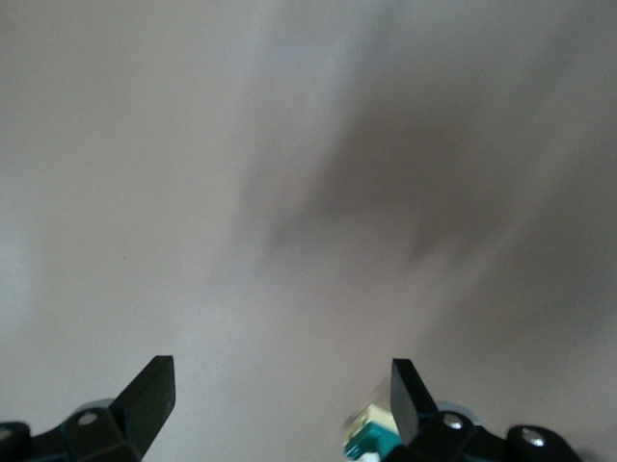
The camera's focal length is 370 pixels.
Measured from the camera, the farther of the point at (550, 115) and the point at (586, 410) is the point at (586, 410).
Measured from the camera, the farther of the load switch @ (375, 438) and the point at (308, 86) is the load switch @ (375, 438).
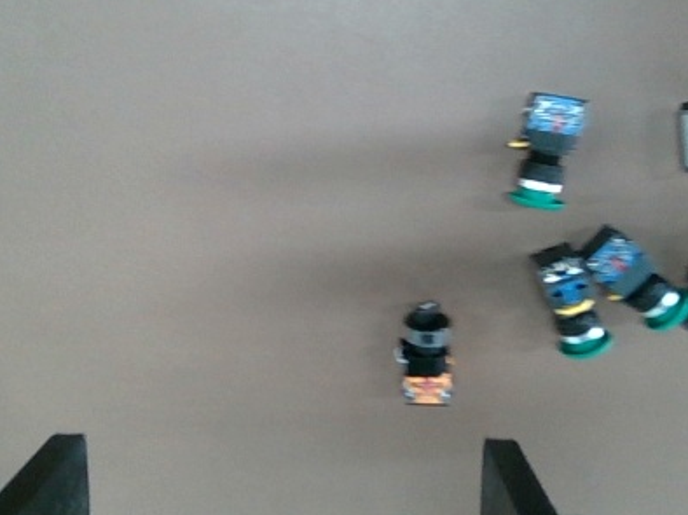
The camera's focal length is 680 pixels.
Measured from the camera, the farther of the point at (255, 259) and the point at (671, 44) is the point at (255, 259).
